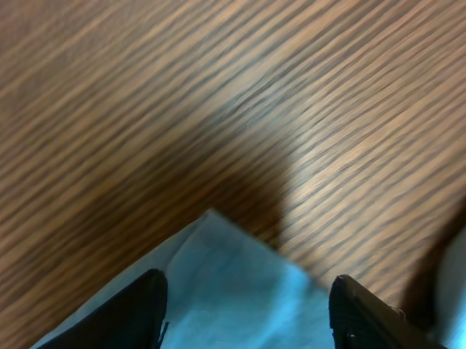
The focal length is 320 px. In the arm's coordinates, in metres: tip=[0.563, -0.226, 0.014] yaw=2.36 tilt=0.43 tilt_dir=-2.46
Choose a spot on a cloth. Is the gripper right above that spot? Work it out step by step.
Cloth: pixel (247, 301)
Going straight down, the gripper lands at: (246, 270)
Gap right in the image ≈ 0.001 m
Gap up in the image ≈ -0.012 m
Image right, in the arm's axes = (cos(yaw), sin(yaw)) = (cos(2.36), sin(2.36)) = (-0.710, 0.704)
Image up, in the arm's axes = (-sin(yaw), cos(yaw)) = (-0.704, -0.710)
Move = gap right × image right + gap up × image up = 0.001 × (-0.710, 0.704) + (-0.012) × (-0.704, -0.710) = (0.008, 0.009) m
Goal = tip + move = (0.563, -0.226) + (0.008, 0.009) = (0.571, -0.217) m
Distance to move = √(0.008² + 0.009²) = 0.012 m
Lined up (within 0.02 m)? 0.012 < 0.02, so yes
